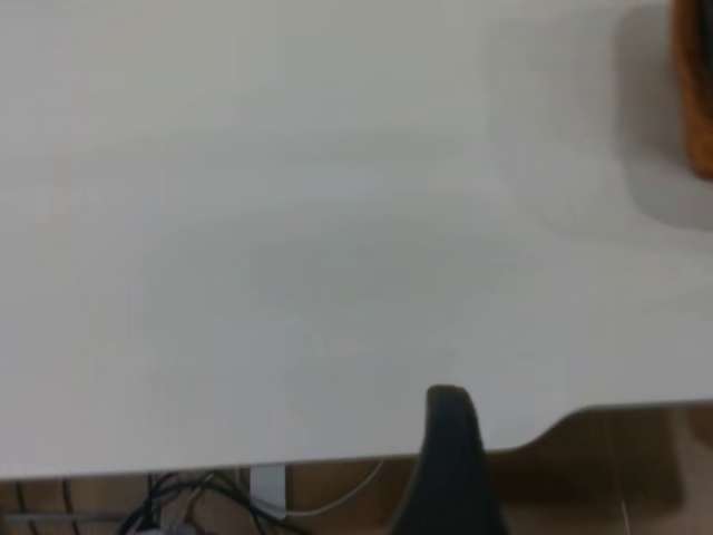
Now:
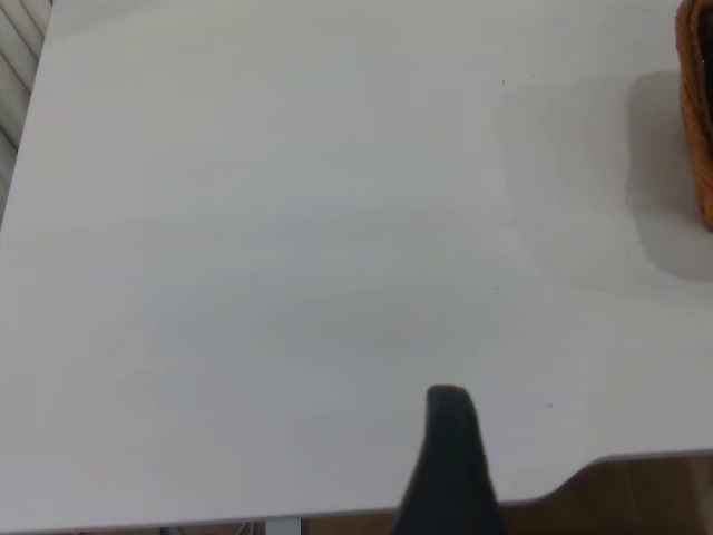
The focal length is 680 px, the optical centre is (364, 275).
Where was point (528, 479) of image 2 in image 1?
[509, 429]
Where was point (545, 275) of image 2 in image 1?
[528, 223]
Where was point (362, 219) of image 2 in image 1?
[341, 166]
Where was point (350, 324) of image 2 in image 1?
[330, 277]
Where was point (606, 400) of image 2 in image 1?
[588, 349]
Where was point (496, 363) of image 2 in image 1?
[478, 314]
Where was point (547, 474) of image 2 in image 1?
[528, 423]
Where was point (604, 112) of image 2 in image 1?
[591, 49]
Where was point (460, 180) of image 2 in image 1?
[442, 123]
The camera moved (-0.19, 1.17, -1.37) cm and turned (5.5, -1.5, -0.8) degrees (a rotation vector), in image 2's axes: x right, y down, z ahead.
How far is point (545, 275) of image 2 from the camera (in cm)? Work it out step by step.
Same point in image 1: (528, 223)
Lens distortion: small
Corrected for the turn = (528, 223) rotated by (-5.5, 1.5, 0.8) degrees = (547, 291)
Disparity in y = 291 - 275 = 16 px
Pixels from centre = 291 - 275 = 16 px
Depth = (focal length × move down - pixels from centre × move ahead) / disparity = (680 × 1.17 - 16 × (-1.37)) / 16 = (795.6 - (-21.92)) / 16 = 817.52 / 16 = 51.1 cm
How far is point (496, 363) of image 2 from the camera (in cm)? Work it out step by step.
Same point in image 1: (478, 314)
Lens distortion: small
Corrected for the turn = (478, 314) rotated by (-5.5, 1.5, 0.8) degrees = (497, 382)
Disparity in y = 382 - 363 = 19 px
Pixels from centre = 382 - 275 = 107 px
Depth = (focal length × move down - pixels from centre × move ahead) / disparity = (680 × 1.17 - 107 × (-1.37)) / 19 = (795.6 - (-146.59)) / 19 = 942.19 / 19 = 49.6 cm
